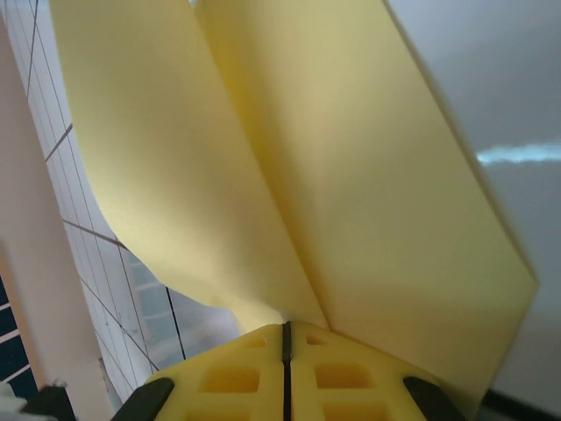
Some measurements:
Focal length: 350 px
Which one is deeper in the image, the spot at [292, 114] or the spot at [20, 46]?
=> The spot at [20, 46]
How far away does the spot at [138, 108] sit from the point where this was shot? Roughly is fine.
=> 10 centimeters
4 centimeters: is the spot at [294, 113] farther than that from the camera? Answer yes or no.
=> Yes
Depth estimate for the spot at [146, 172], please. Roughly is fine.
=> 10 centimeters
Pick the nearer of the spot at [239, 300] and the spot at [288, 80].
=> The spot at [288, 80]
how far is it the spot at [239, 300] to the spot at [146, 172]
Roughly is fine.
=> 5 centimeters
